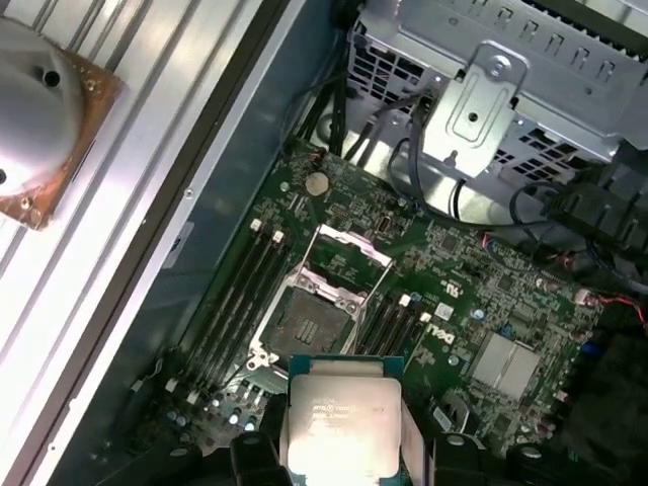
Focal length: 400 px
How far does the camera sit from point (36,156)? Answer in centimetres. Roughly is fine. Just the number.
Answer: 33
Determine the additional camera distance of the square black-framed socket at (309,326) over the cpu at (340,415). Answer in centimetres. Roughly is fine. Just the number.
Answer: 19
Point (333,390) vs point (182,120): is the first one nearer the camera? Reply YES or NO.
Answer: YES
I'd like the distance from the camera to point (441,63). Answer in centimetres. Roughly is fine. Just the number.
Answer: 27
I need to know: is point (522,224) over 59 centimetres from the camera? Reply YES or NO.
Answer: NO
